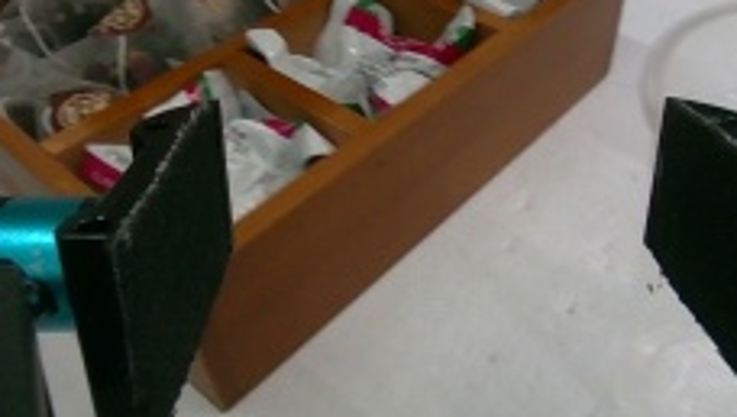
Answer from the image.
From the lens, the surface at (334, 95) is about 0.20 m away.
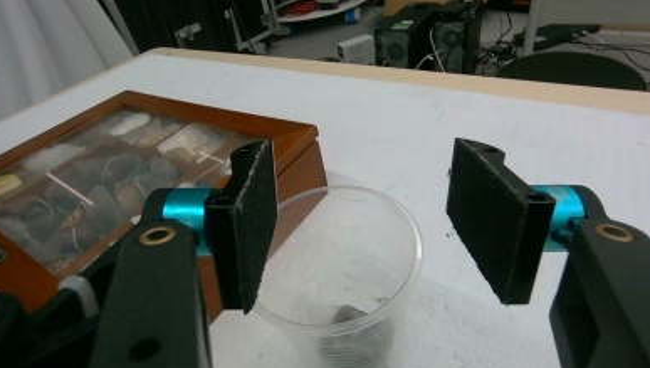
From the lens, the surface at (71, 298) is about 0.07 m away.
